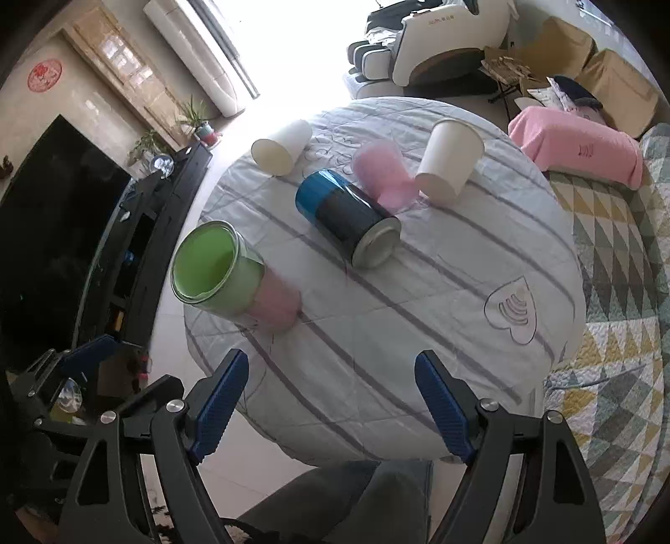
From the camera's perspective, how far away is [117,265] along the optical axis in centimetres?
107.4

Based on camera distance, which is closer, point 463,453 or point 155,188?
point 463,453

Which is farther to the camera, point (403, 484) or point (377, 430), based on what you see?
point (403, 484)

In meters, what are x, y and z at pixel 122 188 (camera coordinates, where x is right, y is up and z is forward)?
(-1.347, 0.633, 1.174)

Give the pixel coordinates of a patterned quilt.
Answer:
[620, 293]

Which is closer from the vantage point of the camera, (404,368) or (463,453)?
(463,453)

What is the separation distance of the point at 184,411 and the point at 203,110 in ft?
8.787

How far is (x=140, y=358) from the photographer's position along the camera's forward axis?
1.233 metres

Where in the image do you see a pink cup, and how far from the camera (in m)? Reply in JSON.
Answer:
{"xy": [383, 175], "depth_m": 0.251}

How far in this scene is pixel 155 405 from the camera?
95mm

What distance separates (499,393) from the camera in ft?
0.604

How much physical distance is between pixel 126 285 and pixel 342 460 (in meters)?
1.589

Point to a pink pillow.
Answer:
(577, 141)

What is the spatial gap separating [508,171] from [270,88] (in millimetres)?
2852

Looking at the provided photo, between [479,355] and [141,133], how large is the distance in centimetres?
231.4

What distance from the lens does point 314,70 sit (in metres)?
2.022

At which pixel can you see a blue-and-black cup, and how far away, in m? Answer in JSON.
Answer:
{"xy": [347, 217], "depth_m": 0.233}

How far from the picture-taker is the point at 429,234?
0.863 feet

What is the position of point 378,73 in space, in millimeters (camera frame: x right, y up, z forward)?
(302, 1349, 1207)

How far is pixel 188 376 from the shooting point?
1118 mm

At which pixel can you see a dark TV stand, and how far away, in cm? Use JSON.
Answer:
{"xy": [138, 251], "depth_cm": 127.8}

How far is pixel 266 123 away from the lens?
1.752m
